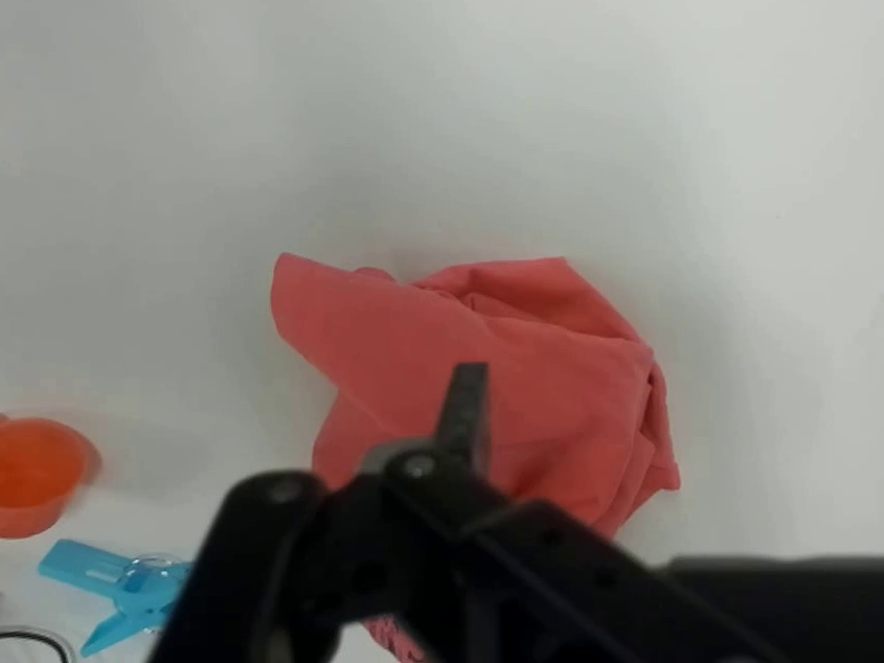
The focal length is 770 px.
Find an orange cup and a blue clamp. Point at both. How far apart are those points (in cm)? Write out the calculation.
Orange cup: at (27, 457), depth: about 42.1 cm
Blue clamp: at (139, 583), depth: about 46.7 cm
Offset across the image: about 9.4 cm
Depth offset = 46.7 - 42.1 = 4.6 cm
Straight-line distance = sqrt(offset across the image^2 + depth offset^2) = sqrt(9.4^2 + 4.6^2) = 10.5 cm
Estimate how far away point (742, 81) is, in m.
0.345
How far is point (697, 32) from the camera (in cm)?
33.7
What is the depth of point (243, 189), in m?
0.375
